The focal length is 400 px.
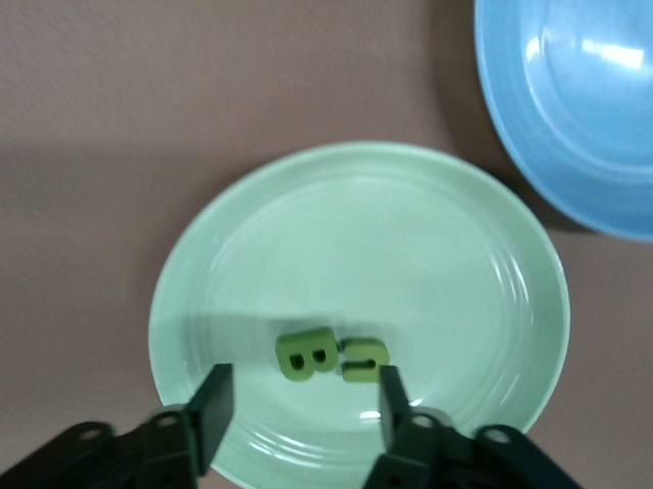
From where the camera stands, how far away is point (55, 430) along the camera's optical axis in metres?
0.22

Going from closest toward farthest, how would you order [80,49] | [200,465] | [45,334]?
[200,465]
[80,49]
[45,334]

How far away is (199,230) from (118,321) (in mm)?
82

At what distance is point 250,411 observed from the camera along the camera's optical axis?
0.708 feet

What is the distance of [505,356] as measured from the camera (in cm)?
21.1

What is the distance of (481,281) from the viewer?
0.657 ft

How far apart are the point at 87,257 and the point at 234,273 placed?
73mm

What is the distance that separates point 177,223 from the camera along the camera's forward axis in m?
0.19

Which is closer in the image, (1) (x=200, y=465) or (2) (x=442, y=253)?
(1) (x=200, y=465)

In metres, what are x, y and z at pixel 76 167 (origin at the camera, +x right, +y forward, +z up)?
(-0.116, 0.179, 0.037)

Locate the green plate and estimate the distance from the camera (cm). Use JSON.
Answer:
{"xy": [255, 235], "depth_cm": 18.6}

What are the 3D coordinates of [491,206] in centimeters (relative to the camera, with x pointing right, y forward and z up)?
(7.2, 17.5, 1.9)

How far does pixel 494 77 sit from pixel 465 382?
0.514ft

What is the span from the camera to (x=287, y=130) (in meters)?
0.18

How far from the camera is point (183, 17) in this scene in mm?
162

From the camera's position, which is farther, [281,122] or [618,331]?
[618,331]

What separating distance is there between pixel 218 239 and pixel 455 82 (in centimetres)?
12.7

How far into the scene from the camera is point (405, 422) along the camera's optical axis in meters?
0.12
